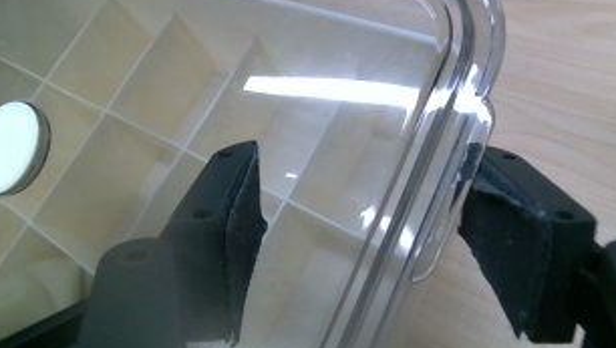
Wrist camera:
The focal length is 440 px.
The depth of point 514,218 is 7.8 cm.
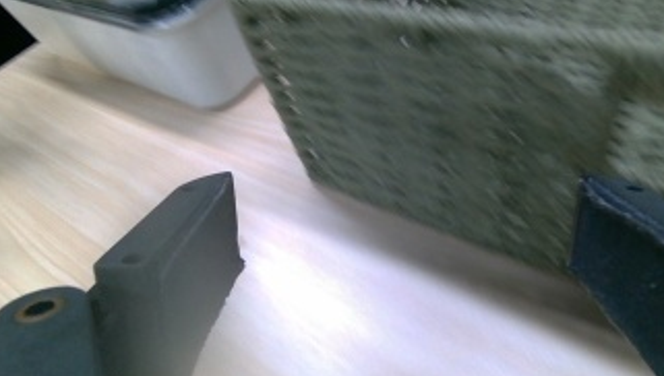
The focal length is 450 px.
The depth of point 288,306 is 21.7 cm.
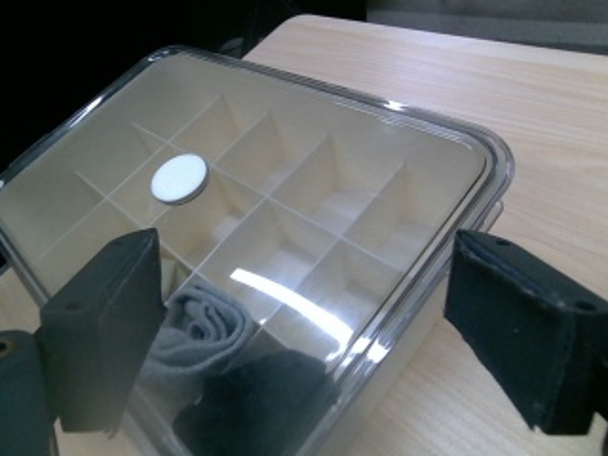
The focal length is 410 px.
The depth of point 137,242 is 8.6 cm.
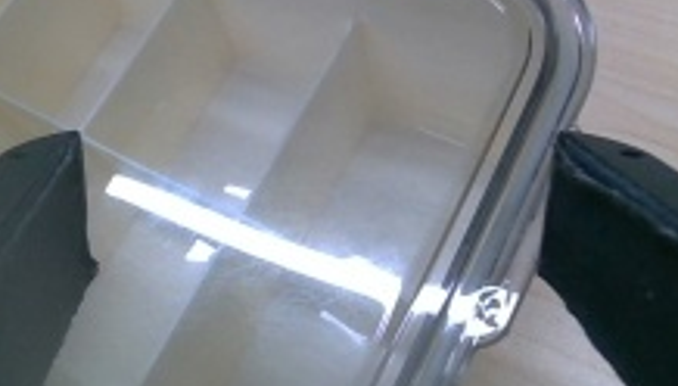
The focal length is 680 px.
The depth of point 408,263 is 20.2 cm.
